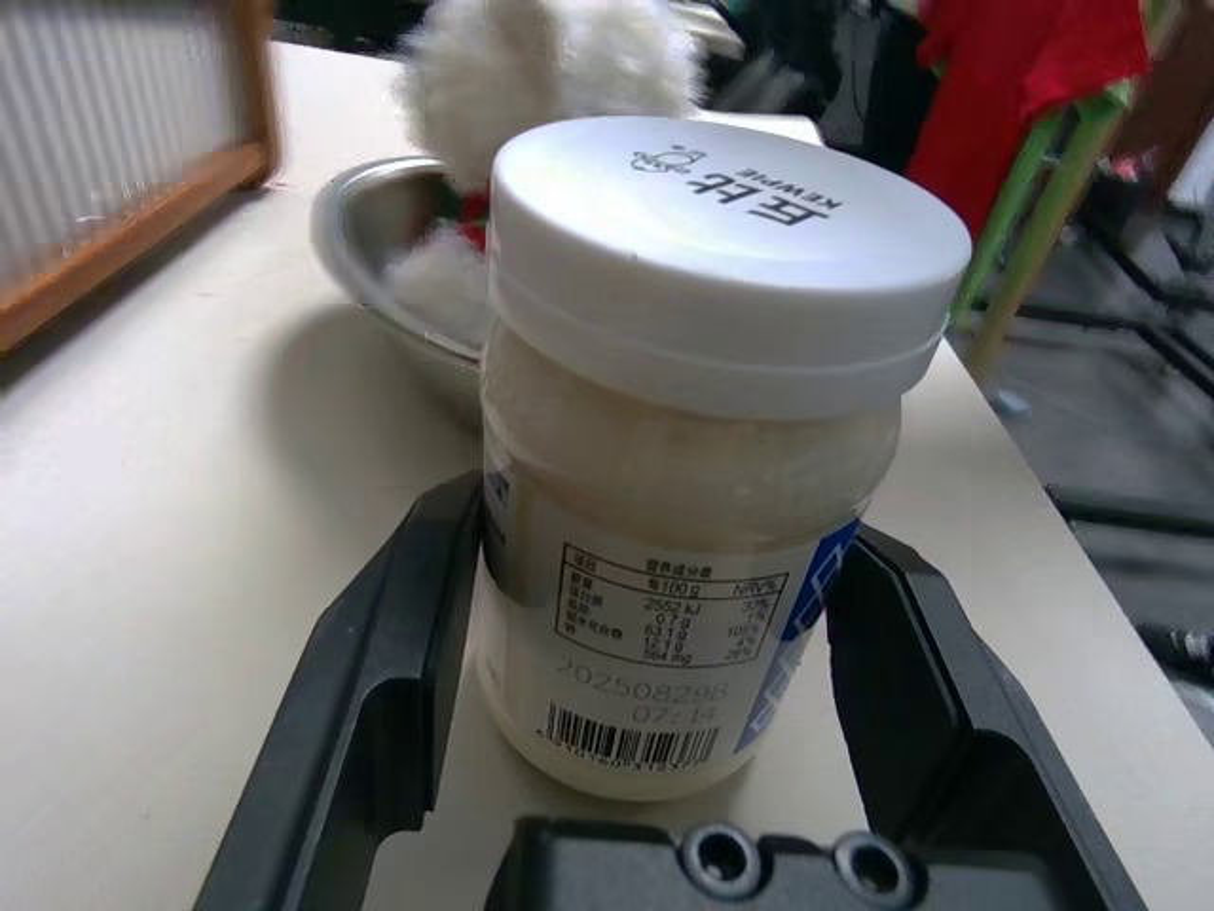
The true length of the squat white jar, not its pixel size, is 3.8 inches.
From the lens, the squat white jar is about 3.0 inches away.
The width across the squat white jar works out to 1.8 inches.
